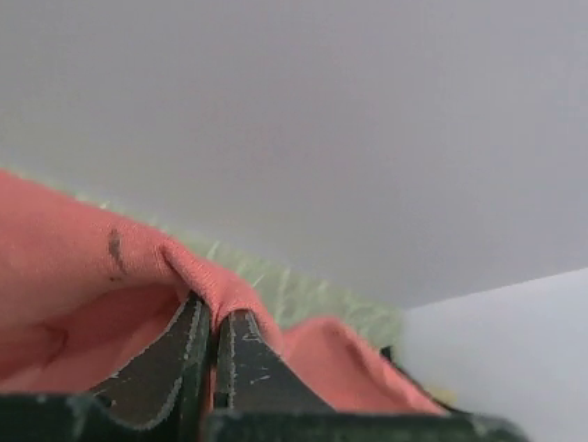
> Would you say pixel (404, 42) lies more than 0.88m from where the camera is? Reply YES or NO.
NO.
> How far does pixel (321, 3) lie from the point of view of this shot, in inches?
~16.3in.
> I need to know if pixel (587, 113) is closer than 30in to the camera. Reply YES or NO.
YES.
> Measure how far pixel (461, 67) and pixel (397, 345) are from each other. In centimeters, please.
~70.0cm.
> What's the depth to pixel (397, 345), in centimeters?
~107.6cm.
